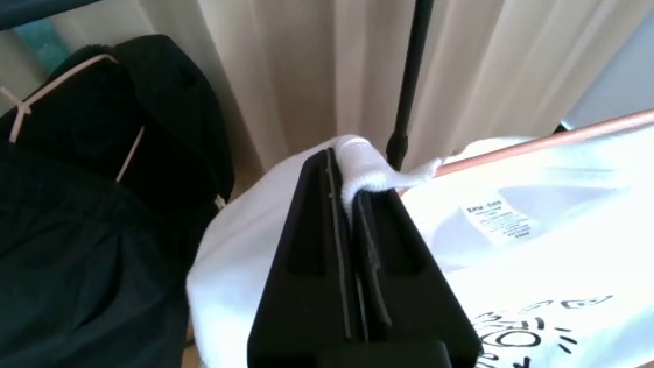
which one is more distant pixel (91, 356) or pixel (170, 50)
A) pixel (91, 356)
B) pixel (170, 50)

B) pixel (170, 50)

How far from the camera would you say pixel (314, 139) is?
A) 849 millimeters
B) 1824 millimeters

A) 849 millimeters

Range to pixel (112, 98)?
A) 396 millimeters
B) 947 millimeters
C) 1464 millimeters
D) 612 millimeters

A) 396 millimeters

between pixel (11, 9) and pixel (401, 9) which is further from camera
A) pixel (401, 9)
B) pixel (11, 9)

A) pixel (401, 9)

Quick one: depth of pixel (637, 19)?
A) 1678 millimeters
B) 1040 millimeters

B) 1040 millimeters

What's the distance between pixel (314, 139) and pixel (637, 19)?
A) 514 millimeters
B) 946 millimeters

B) 946 millimeters

